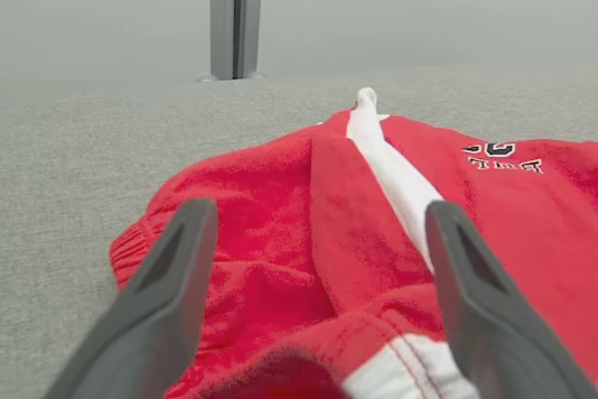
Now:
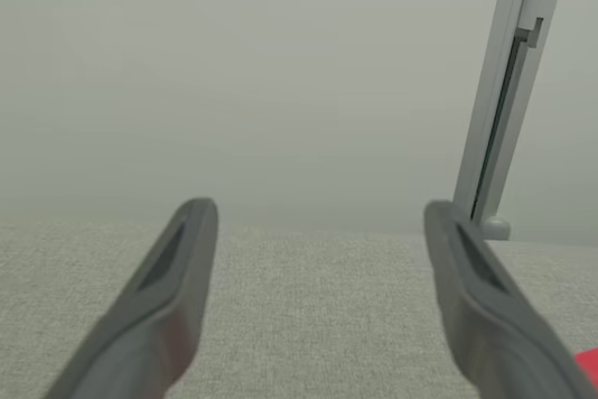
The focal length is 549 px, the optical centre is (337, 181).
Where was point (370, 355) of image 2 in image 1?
[57, 190]
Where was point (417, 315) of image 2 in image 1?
[118, 148]
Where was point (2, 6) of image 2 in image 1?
out of view
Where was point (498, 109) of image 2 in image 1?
out of view
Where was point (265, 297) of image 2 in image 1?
out of view
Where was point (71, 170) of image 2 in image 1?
out of view
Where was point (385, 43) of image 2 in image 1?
out of view
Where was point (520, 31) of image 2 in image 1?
out of view
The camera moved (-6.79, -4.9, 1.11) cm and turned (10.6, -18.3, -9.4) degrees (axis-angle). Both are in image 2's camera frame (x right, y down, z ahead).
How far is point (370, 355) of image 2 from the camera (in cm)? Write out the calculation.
In image 1: (57, 190)
Lens distortion: small
Corrected for the turn = (57, 190) rotated by (-10.6, 18.3, 9.4) degrees = (244, 259)
Shift in x = 244 - 370 = -126 px
Pixels from centre = 244 - 337 = -93 px
Depth = (focal length × move right - pixels from centre × move ahead) / shift = (549 × (-6.79) - (-93) × 1.11) / (-126) = (-3727.71 - (-103.23)) / (-126) = -3624.48 / (-126) = 28.8 cm
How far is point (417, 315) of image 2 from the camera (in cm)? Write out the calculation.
In image 1: (118, 148)
Lens distortion: small
Corrected for the turn = (118, 148) rotated by (-10.6, 18.3, 9.4) degrees = (303, 230)
Shift in x = 303 - 417 = -114 px
Pixels from centre = 303 - 337 = -34 px
Depth = (focal length × move right - pixels from centre × move ahead) / shift = (549 × (-6.79) - (-34) × 1.11) / (-114) = (-3727.71 - (-37.74)) / (-114) = -3689.97 / (-114) = 32.4 cm
